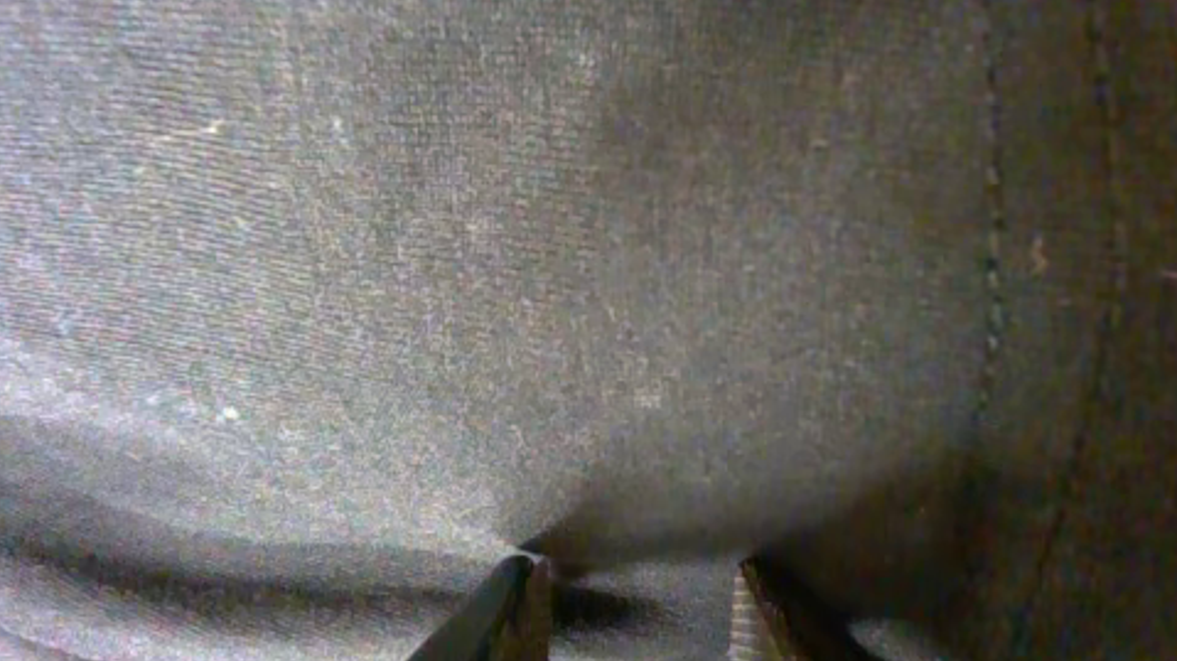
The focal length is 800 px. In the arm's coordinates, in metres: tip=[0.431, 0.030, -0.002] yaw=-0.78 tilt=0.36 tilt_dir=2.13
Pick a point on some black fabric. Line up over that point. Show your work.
Black fabric: at (652, 224)
Where the gripper would land: (646, 589)
Gap right in the picture ≈ 0.002 m
Gap up in the picture ≈ 0.047 m
Picture right, in the arm's axes = (cos(yaw), sin(yaw)) = (cos(-0.78), sin(-0.78)) = (0.711, -0.703)
Picture up, in the arm's axes = (-sin(yaw), cos(yaw)) = (0.703, 0.711)
Move = gap right × picture right + gap up × picture up = 0.002 × (0.711, -0.703) + 0.047 × (0.703, 0.711) = (0.034, 0.032) m
Target = tip + move = (0.431, 0.030) + (0.034, 0.032) = (0.465, 0.062) m
Length of the move = √(0.034² + 0.032²) = 0.047 m
Lined up before the move (within 0.02 m)? 0.047 ≥ 0.02, so no
